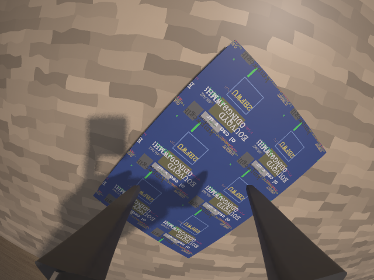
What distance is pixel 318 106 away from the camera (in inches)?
6.51

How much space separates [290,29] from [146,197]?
0.203 metres

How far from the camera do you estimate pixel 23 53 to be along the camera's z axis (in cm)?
16.0

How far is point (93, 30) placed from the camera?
0.502ft

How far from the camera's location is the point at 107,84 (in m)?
0.170

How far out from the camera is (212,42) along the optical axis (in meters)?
0.153

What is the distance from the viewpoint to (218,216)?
19.6cm

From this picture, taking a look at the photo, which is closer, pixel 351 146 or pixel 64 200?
pixel 351 146

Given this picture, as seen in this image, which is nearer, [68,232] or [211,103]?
[211,103]

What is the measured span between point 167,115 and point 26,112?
0.169 m

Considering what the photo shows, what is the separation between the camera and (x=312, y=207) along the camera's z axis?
0.684 ft

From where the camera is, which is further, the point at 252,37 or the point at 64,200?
the point at 64,200

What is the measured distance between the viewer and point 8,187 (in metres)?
0.228

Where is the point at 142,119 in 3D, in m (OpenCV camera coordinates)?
(-0.039, -0.018, 0.180)

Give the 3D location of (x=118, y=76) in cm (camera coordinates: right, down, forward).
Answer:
(-6.0, -5.5, 16.7)

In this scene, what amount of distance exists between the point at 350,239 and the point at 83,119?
41.4 centimetres

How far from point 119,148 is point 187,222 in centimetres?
10.0
